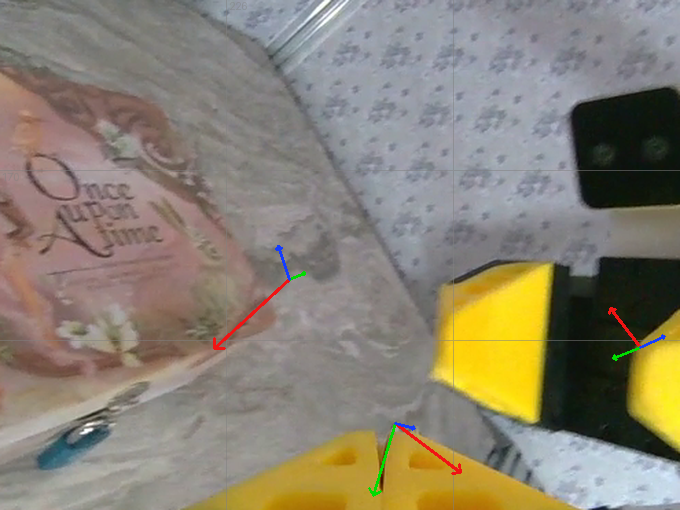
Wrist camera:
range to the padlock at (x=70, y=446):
254mm.
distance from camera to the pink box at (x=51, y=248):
244mm.
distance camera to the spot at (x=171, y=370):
261mm.
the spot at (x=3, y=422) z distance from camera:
191mm.
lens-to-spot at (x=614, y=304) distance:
175mm.
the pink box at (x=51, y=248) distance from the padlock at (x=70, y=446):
93mm.
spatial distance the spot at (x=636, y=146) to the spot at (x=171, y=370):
219mm.
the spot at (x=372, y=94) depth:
848mm.
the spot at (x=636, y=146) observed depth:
170mm.
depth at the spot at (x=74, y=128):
300mm.
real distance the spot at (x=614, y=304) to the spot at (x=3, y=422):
214mm.
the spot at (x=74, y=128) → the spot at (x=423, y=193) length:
583mm.
